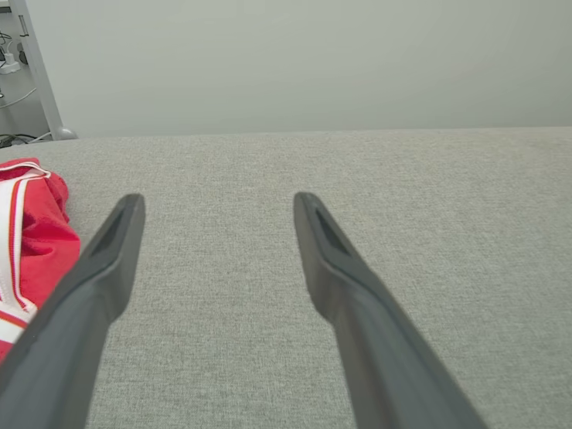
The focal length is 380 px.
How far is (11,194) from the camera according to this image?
8.48 inches

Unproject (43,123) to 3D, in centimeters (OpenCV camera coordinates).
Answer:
(-84.3, -31.8, 116.0)

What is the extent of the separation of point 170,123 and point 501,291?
567mm

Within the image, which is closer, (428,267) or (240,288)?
(240,288)

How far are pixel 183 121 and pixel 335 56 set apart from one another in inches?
11.24

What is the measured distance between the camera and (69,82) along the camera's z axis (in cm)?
59.5

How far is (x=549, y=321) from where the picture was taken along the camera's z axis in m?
0.276

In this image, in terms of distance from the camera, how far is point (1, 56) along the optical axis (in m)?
1.490

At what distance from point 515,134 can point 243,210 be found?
0.357m

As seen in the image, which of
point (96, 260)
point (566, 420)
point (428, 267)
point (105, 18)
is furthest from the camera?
point (105, 18)

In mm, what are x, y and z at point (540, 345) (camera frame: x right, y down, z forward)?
(149, 77, 263)

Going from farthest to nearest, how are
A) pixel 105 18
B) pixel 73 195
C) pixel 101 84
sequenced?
pixel 101 84, pixel 105 18, pixel 73 195

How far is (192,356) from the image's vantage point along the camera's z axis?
0.752 feet

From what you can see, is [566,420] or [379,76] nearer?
[566,420]

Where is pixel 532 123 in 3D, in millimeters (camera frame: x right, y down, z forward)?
(437, -168, 763)

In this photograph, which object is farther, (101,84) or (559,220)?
(101,84)

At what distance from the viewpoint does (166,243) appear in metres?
0.290

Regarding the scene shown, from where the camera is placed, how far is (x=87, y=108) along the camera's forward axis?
2.074 feet

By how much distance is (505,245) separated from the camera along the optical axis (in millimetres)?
323

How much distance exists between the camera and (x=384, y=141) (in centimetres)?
45.2

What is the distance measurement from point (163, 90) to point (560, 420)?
2.047 ft

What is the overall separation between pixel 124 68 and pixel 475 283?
22.91 inches
